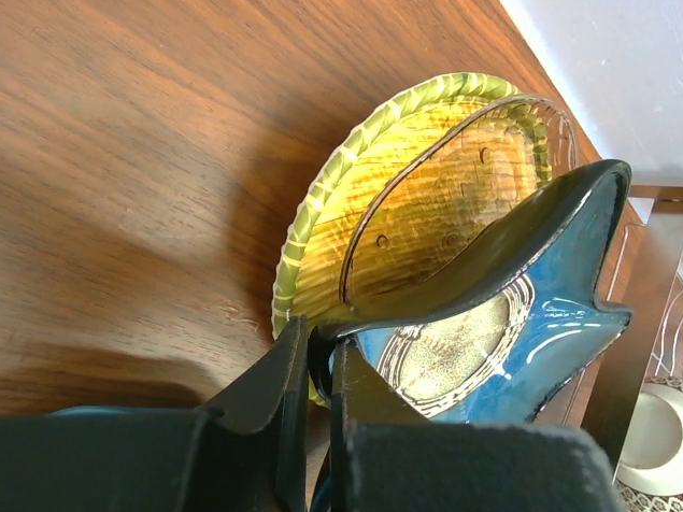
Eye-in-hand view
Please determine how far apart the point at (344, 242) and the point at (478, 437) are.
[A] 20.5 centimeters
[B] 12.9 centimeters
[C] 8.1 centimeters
B
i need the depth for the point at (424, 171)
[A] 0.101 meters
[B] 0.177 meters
B
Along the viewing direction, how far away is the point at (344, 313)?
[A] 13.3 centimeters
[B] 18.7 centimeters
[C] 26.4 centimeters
A
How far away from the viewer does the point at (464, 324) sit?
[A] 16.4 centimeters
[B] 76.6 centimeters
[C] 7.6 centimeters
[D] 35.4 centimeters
A
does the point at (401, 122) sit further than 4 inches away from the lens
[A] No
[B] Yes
B
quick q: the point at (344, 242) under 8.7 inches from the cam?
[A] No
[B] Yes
B
